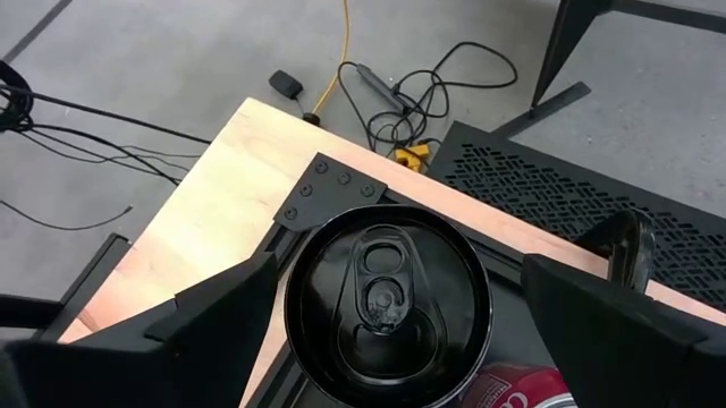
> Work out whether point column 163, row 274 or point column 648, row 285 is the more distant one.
That would be point column 163, row 274.
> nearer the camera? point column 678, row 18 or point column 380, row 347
Point column 380, row 347 sits closer.
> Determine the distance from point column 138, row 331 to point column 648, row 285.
Best guess: 10.5 in.
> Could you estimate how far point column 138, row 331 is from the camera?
Roughly 2.4 in from the viewpoint.
